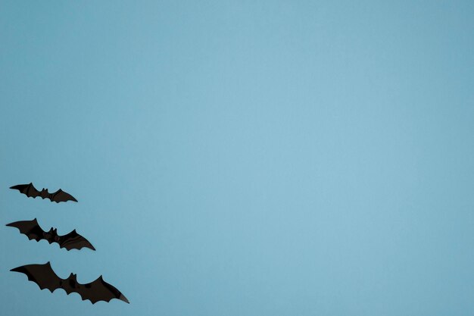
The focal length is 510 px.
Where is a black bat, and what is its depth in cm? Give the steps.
Position in the image: (70, 284)
Opposite edges: (12, 269), (127, 299)
Span in pixels = √((127 - 12)² + (299 - 269)²) = 119 px
Real span ≈ 11.7 cm
Depth = focal length · real span / span in pixels = 510 · 11.7 / 119 = 50.1 cm
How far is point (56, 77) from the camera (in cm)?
51.1
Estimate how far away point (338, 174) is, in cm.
44.1
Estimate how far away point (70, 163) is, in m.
0.504
